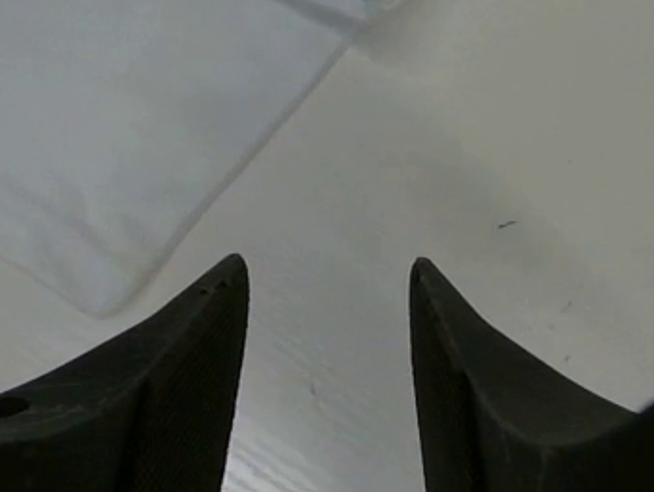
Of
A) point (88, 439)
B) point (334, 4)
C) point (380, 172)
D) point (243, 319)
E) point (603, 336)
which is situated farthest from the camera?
point (603, 336)

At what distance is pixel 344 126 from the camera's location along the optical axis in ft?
0.861

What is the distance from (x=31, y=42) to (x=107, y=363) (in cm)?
17.3

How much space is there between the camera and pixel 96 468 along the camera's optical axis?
6.7 cm

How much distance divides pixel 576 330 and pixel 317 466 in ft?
0.389

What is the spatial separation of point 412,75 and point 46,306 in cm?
14.9

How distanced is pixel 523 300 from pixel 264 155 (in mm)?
121

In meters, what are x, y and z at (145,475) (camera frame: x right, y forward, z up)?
(-0.019, 0.082, -0.024)

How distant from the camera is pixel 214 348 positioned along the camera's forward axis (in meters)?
0.116

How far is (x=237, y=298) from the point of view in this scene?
5.66 inches

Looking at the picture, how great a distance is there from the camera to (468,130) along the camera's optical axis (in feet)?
0.896

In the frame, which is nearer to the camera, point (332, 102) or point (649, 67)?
point (332, 102)

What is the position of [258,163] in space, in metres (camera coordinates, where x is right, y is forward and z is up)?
(-0.024, 0.260, 0.029)

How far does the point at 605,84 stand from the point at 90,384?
246mm

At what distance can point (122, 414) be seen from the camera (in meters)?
0.077

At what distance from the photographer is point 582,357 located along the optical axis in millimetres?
315

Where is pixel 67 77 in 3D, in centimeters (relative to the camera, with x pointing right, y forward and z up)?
(-8.3, 23.9, 5.4)

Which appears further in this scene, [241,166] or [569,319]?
[569,319]

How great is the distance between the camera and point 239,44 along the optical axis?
9.70 inches

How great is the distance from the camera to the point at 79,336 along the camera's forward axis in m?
0.266

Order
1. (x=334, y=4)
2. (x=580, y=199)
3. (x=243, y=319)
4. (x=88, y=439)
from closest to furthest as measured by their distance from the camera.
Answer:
(x=88, y=439), (x=243, y=319), (x=334, y=4), (x=580, y=199)

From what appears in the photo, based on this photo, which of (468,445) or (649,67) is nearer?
(468,445)

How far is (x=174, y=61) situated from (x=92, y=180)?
0.048 metres
